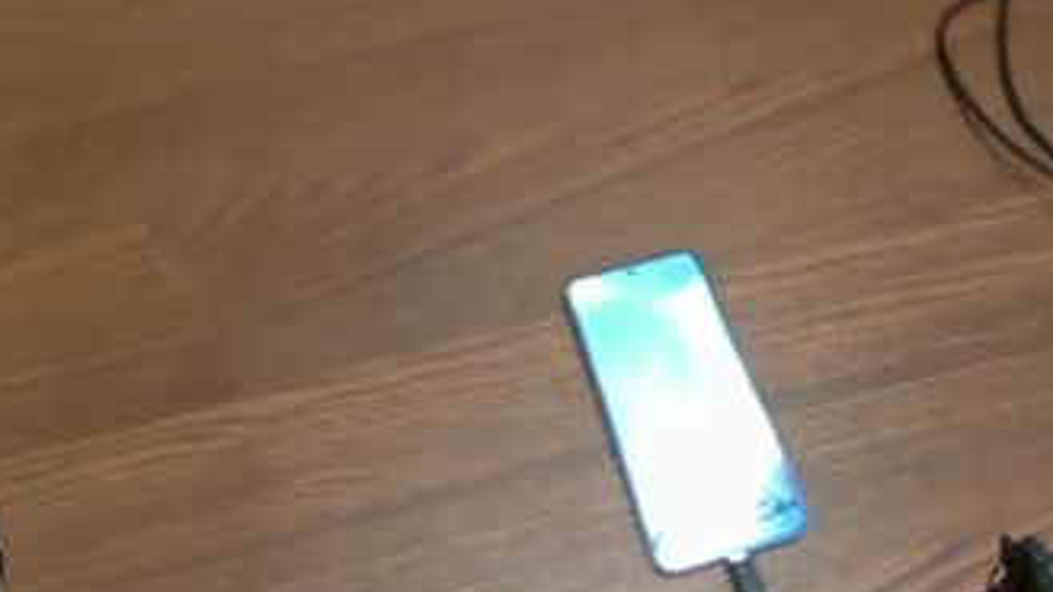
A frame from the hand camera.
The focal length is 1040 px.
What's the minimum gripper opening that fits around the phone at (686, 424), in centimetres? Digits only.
7.5
